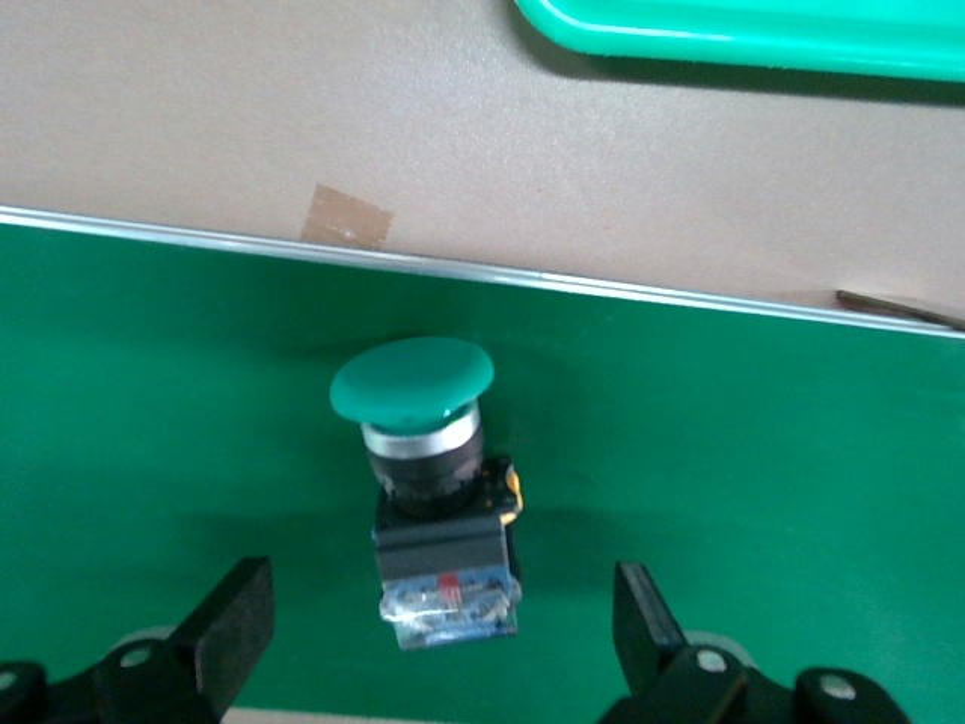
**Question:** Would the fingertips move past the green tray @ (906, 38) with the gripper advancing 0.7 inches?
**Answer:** no

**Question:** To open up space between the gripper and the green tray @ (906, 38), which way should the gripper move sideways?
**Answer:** left

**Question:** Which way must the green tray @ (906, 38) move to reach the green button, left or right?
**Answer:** left

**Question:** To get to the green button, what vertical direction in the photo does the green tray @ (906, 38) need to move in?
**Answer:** down

